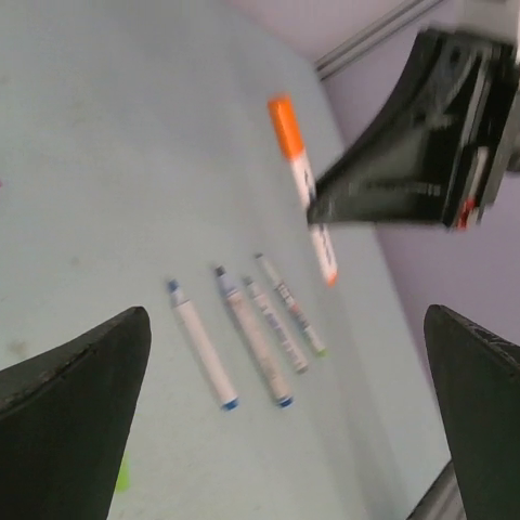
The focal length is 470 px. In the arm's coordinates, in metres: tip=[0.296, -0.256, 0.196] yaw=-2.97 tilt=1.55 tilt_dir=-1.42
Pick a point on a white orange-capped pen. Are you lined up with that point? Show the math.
White orange-capped pen: at (280, 103)
Spot straight below the gripper: (3, 431)
Error right in the image ≈ -0.002 m
Error up in the image ≈ 0.119 m
Image right, in the arm's axes = (cos(yaw), sin(yaw)) = (cos(-2.97), sin(-2.97)) = (-0.985, -0.171)
Image up, in the arm's axes = (-sin(yaw), cos(yaw)) = (0.171, -0.985)
Move = error right * image right + error up * image up = -0.002 * (-0.985, -0.171) + 0.119 * (0.171, -0.985) = (0.022, -0.117) m
New position = tip + move = (0.296, -0.256) + (0.022, -0.117) = (0.318, -0.373) m
Length of the move = sqrt(0.022^2 + (-0.117)^2) = 0.119 m
Lined up (within 0.02 m)? 0.119 >= 0.02, so no
